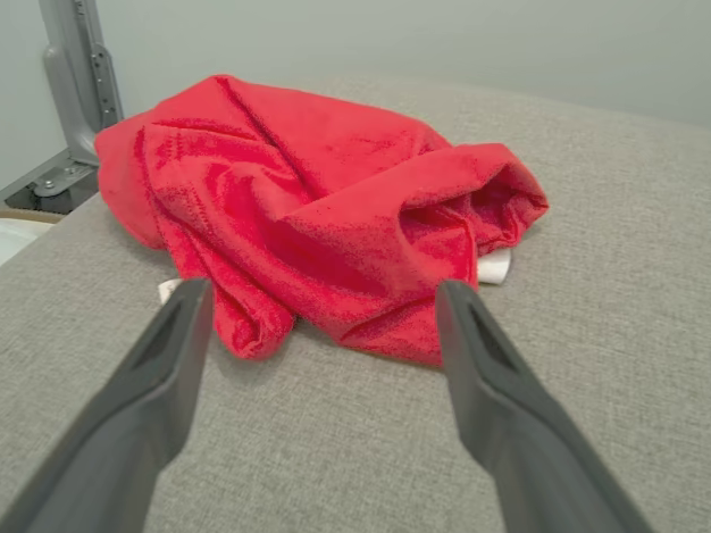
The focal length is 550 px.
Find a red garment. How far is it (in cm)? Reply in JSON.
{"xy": [381, 201], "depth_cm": 21.2}
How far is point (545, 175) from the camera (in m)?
0.329
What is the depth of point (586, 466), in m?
0.069
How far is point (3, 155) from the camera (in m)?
0.844
